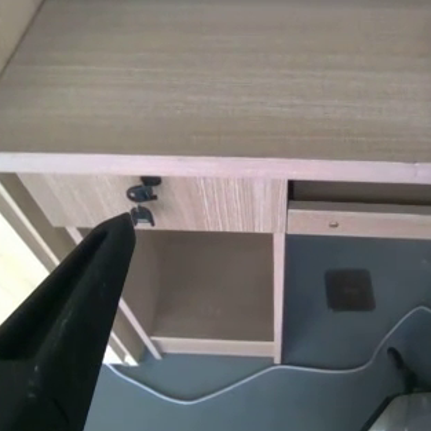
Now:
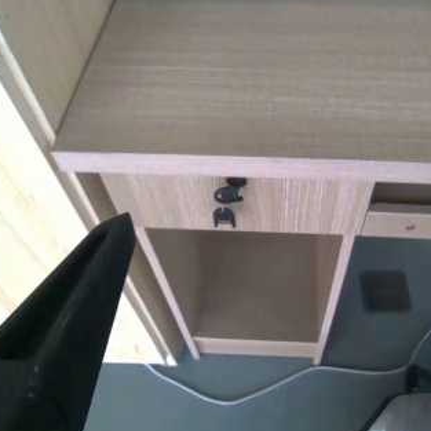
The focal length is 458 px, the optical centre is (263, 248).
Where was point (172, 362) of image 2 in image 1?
[133, 362]
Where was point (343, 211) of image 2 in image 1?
[263, 209]
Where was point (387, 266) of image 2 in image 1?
[352, 265]
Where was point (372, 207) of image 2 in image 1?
[290, 204]
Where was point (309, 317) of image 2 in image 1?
[264, 316]
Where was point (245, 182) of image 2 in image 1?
[160, 181]
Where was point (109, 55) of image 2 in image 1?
[29, 56]
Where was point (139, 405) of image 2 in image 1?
[99, 405]
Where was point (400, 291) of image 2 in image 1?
[364, 289]
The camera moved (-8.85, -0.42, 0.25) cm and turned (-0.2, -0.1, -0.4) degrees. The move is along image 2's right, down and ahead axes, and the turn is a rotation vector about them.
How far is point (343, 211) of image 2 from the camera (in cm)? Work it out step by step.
Match in image 1: (263, 209)
Lens distortion: small
Without the rotation = (263, 209) rotated by (0.2, 0.1, 0.4) degrees = (264, 207)
Disparity in x = 264 - 343 = -79 px
Pixels from centre = 264 - 263 = 1 px
Depth = (focal length * move right - pixels from centre * move ahead) / disparity = (458 * (-8.85) - 1 * 0.25) / (-79) = (-4053.3 - 0.25) / (-79) = -4053.55 / (-79) = 51.3 cm
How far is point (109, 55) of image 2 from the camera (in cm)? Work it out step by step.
Match in image 1: (29, 56)
Lens distortion: small
Without the rotation = (29, 56) rotated by (0.2, 0.1, 0.4) degrees = (31, 53)
Disparity in x = 31 - 109 = -78 px
Pixels from centre = 31 - 263 = -232 px
Depth = (focal length * move right - pixels from centre * move ahead) / disparity = (458 * (-8.85) - (-232) * 0.25) / (-78) = (-4053.3 - (-58)) / (-78) = -3995.3 / (-78) = 51.2 cm
